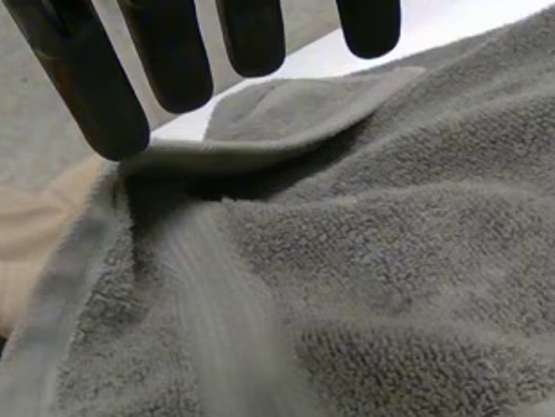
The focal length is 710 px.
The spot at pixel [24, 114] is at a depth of 0.64m.
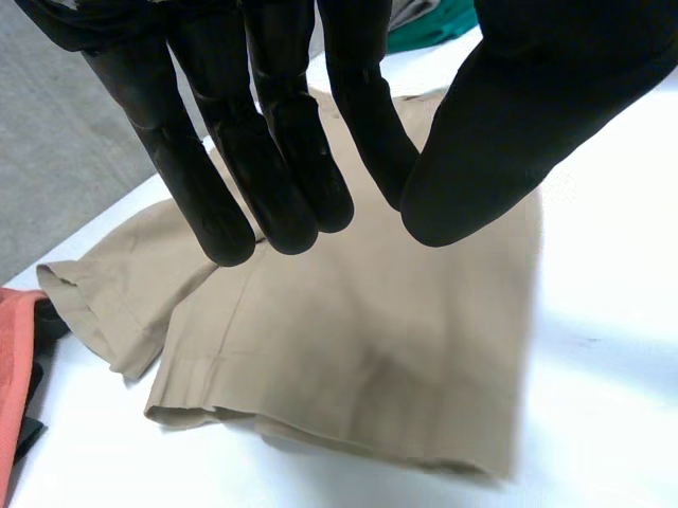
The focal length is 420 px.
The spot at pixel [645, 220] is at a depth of 0.27m.
